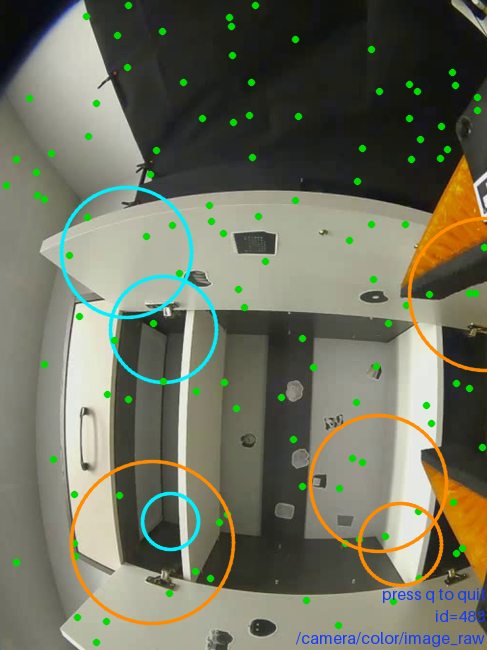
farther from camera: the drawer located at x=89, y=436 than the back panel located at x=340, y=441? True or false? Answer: False
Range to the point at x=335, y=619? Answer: Roughly 166 mm.
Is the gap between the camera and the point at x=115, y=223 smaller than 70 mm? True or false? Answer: False
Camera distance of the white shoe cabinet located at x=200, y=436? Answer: Around 312 mm.
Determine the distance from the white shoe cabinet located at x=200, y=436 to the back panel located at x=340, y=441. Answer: Close to 236 mm.
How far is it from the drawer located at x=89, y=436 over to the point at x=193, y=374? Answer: About 152 mm apart.
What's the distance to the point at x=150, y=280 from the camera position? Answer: The point at x=150, y=280 sits about 236 mm away.
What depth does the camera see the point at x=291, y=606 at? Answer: The depth is 199 mm.
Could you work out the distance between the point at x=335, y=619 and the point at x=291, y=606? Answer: Somewhere around 54 mm.
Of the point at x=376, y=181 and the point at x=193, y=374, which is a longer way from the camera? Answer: I'd go with the point at x=376, y=181.
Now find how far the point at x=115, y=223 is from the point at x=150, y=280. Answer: Close to 84 mm.
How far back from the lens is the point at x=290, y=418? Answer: It's about 423 mm away.
